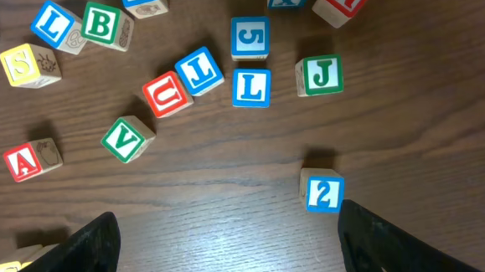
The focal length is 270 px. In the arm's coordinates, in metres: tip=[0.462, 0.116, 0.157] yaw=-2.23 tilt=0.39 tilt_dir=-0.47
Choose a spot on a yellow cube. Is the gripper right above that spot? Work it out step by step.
Yellow cube: at (28, 61)
Spot straight below the gripper: (235, 161)
Offset right in the image ≈ -0.176 m
Offset up in the image ≈ 0.088 m
Image right, in the arm's axes = (cos(yaw), sin(yaw)) = (cos(-2.23), sin(-2.23)) = (-0.612, -0.790)
Image up, in the arm's axes = (-sin(yaw), cos(yaw)) = (0.790, -0.612)
Move = offset right * image right + offset up * image up = -0.176 * (-0.612, -0.790) + 0.088 * (0.790, -0.612) = (0.177, 0.085) m
Goal = tip + move = (0.462, 0.116) + (0.177, 0.085) = (0.639, 0.201) m
Length of the move = sqrt(0.177^2 + 0.085^2) = 0.196 m
Lined up (within 0.02 m)? 0.196 >= 0.02, so no
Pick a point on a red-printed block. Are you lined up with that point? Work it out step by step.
Red-printed block: at (168, 98)
Spot straight below the gripper: (235, 161)
Offset right in the image ≈ -0.053 m
Offset up in the image ≈ 0.056 m
Image right, in the arm's axes = (cos(yaw), sin(yaw)) = (cos(-2.23), sin(-2.23)) = (-0.612, -0.790)
Image up, in the arm's axes = (-sin(yaw), cos(yaw)) = (0.790, -0.612)
Move = offset right * image right + offset up * image up = -0.053 * (-0.612, -0.790) + 0.056 * (0.790, -0.612) = (0.077, 0.008) m
Goal = tip + move = (0.462, 0.116) + (0.077, 0.008) = (0.539, 0.124) m
Length of the move = sqrt(0.077^2 + 0.008^2) = 0.077 m
Lined up (within 0.02 m)? 0.077 >= 0.02, so no
